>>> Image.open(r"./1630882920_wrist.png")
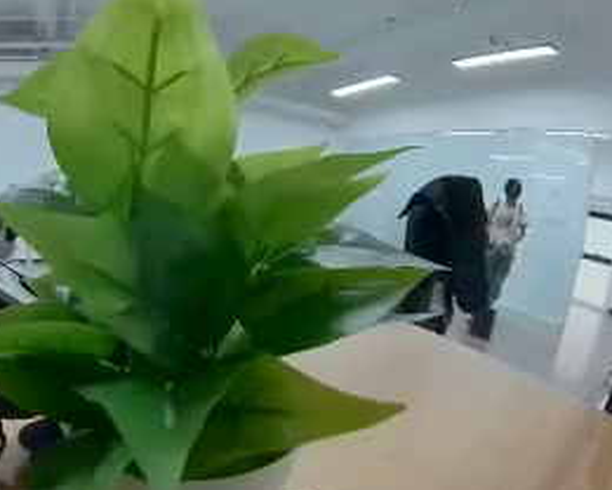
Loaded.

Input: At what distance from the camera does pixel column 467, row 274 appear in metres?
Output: 1.9
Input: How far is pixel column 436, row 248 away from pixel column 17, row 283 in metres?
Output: 1.9
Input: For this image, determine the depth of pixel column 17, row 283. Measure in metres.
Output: 0.2
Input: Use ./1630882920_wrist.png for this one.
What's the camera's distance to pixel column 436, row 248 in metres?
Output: 1.8
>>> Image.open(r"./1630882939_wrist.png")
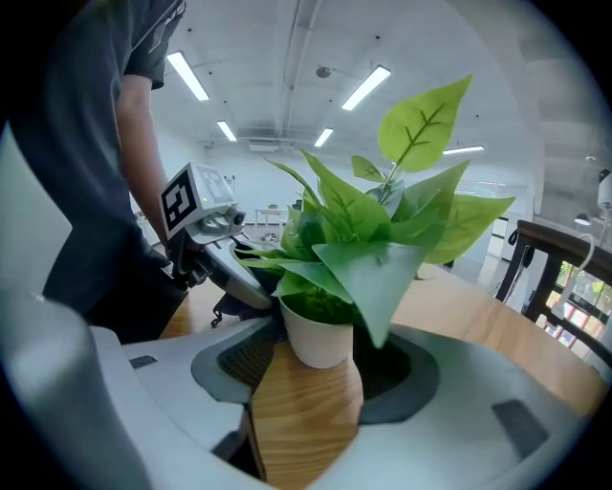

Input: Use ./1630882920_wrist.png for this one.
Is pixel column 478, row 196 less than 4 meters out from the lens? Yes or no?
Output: Yes
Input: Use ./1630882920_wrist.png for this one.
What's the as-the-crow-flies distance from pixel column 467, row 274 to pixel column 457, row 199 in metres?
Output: 0.4
